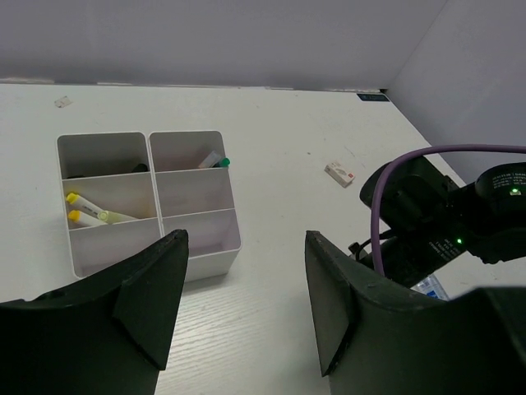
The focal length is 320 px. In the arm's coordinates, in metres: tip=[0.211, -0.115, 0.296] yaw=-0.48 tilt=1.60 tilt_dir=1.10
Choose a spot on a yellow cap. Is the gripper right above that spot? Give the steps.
Yellow cap: at (74, 216)
Spot straight below the gripper: (175, 378)
Offset right in the picture ≈ -0.138 m
Offset up in the picture ≈ 0.123 m
Picture right, in the arm's axes = (cos(yaw), sin(yaw)) = (cos(-0.48), sin(-0.48)) = (0.887, -0.462)
Picture up, in the arm's axes = (-sin(yaw), cos(yaw)) = (0.462, 0.887)
Move = offset right * picture right + offset up * picture up = -0.138 * (0.887, -0.462) + 0.123 * (0.462, 0.887) = (-0.066, 0.173) m
New position = tip + move = (0.211, -0.115) + (-0.066, 0.173) = (0.145, 0.058) m
Length of the move = sqrt((-0.066)^2 + 0.173^2) = 0.185 m
Lined up (within 0.02 m)? 0.185 >= 0.02, so no
